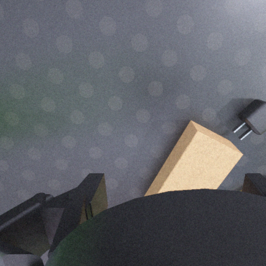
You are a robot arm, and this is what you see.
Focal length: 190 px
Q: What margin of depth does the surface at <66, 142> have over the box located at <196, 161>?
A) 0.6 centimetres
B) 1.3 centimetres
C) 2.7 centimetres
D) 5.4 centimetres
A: D
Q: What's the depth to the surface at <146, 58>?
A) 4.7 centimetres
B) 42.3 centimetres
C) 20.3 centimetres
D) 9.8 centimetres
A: C
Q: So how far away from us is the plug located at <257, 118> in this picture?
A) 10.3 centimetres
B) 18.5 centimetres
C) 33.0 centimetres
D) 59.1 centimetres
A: B
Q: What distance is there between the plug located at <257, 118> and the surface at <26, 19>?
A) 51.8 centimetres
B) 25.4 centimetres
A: B
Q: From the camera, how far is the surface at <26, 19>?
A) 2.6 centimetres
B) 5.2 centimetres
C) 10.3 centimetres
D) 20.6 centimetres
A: D
